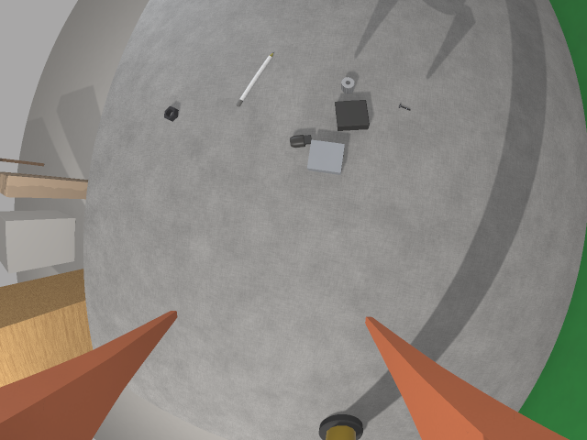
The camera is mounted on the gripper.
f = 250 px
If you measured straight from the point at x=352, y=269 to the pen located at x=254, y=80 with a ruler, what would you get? around 36 cm
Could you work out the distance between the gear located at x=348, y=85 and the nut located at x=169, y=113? around 34 cm
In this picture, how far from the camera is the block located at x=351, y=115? around 34 cm
